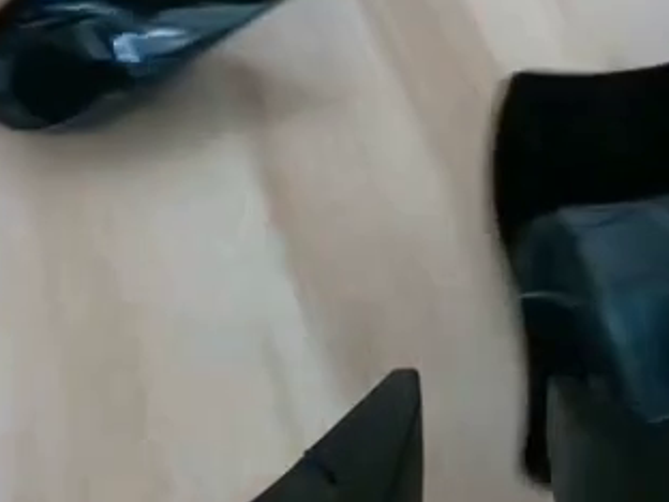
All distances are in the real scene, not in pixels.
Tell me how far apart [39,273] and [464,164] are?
0.373 feet

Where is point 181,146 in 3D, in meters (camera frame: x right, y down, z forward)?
(-0.040, -0.028, 0.194)

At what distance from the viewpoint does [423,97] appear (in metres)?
0.183

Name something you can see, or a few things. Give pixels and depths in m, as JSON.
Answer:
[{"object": "teardrop", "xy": [103, 39], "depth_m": 0.189}]

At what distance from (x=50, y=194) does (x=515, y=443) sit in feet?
0.453

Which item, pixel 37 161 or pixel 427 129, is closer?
pixel 427 129

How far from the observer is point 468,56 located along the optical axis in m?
0.184

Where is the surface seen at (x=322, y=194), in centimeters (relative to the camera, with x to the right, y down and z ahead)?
(-0.2, -1.4, 18.1)

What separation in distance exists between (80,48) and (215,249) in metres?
0.063

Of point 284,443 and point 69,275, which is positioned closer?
point 284,443

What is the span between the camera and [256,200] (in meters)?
0.185

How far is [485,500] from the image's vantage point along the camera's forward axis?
149 millimetres

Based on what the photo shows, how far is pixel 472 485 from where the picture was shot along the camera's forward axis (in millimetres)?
151

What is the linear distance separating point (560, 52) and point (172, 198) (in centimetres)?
10.9

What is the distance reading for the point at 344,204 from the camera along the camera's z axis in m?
0.179

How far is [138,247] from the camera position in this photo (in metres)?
0.188

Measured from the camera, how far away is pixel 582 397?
91 millimetres

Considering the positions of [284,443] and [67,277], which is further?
[67,277]
